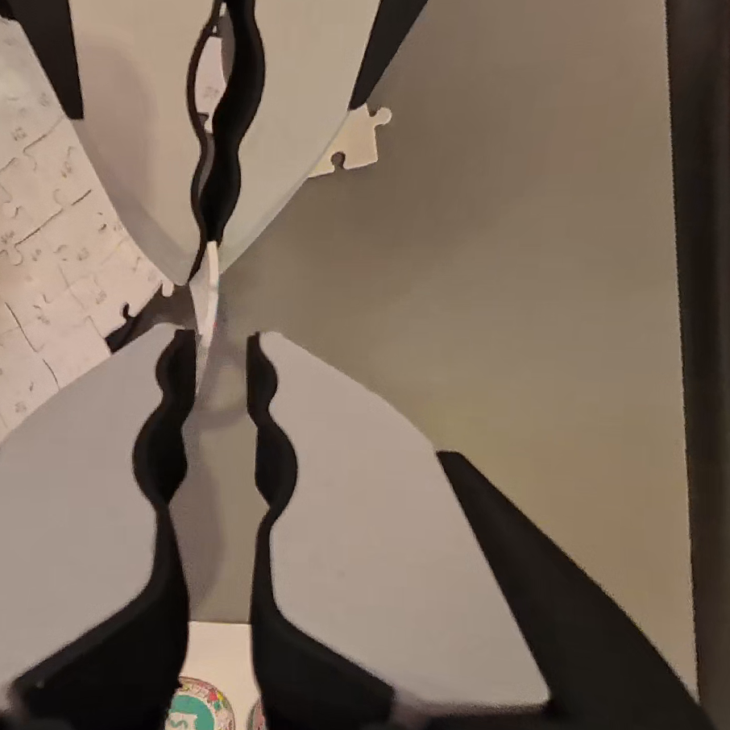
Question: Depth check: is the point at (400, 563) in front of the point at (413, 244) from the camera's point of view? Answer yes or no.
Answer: yes

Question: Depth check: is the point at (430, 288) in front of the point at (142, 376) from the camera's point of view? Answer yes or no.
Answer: no

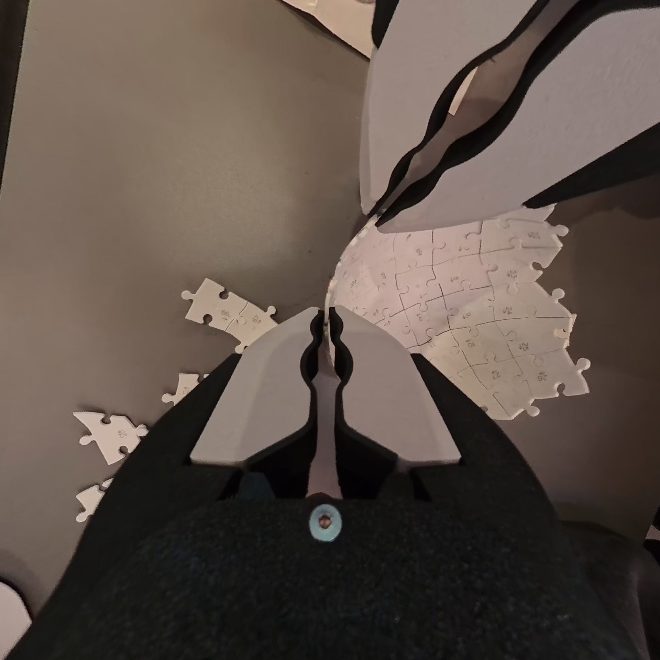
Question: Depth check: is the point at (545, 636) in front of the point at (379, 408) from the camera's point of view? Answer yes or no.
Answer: yes

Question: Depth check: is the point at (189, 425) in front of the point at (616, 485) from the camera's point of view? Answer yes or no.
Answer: yes

